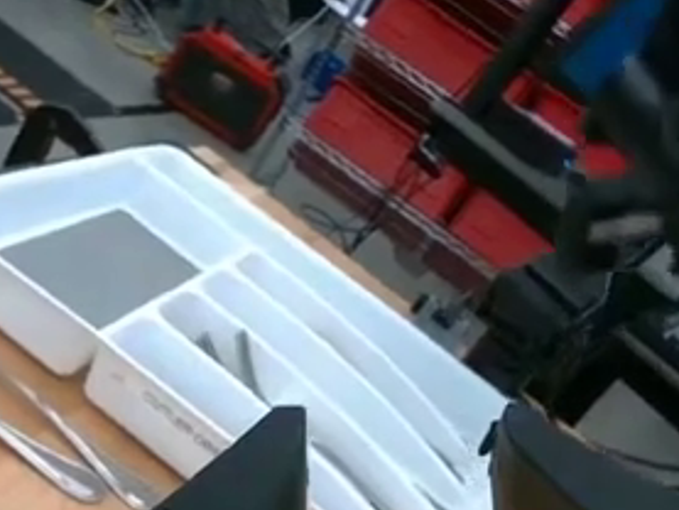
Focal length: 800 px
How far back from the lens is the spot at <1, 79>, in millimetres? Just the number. 2763
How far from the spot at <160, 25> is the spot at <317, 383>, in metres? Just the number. 3.792
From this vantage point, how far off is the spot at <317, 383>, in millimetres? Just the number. 571
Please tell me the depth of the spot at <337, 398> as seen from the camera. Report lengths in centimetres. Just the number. 56.9
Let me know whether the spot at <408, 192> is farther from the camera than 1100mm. Yes.
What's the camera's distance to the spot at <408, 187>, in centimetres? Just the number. 254.3
